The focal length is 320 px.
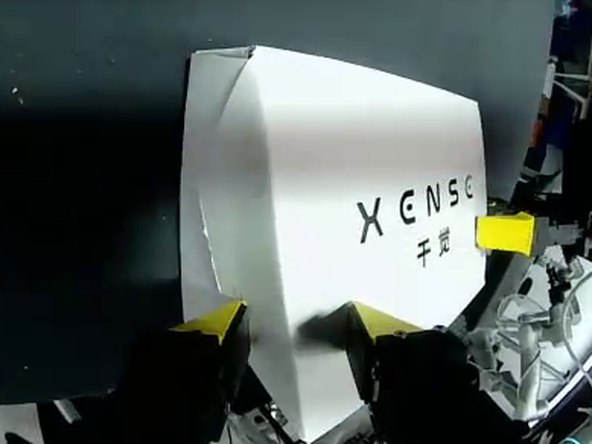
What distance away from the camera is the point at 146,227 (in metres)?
0.135

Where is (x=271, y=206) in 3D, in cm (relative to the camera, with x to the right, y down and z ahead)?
(-0.7, -0.5, 9.7)

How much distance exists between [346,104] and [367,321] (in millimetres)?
76

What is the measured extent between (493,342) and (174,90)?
7.063 ft

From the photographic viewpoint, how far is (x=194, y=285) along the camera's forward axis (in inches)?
5.83

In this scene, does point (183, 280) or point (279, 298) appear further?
point (183, 280)

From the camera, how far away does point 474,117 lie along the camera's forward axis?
0.180m

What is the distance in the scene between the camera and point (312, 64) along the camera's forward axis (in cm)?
9.9

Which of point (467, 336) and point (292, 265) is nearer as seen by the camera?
point (292, 265)

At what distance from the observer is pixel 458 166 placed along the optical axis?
0.167 metres

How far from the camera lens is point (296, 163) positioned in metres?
0.099

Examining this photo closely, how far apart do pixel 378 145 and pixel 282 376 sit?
9.8 cm

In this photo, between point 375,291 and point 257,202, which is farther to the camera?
point 375,291

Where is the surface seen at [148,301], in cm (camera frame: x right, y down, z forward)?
(-7.7, 4.4, 15.3)

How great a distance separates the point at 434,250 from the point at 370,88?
0.293 ft

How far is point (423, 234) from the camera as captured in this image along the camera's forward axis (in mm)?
148

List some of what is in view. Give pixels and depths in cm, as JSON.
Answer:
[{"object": "box", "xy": [327, 181], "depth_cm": 10.7}]

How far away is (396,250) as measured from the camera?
13.4cm
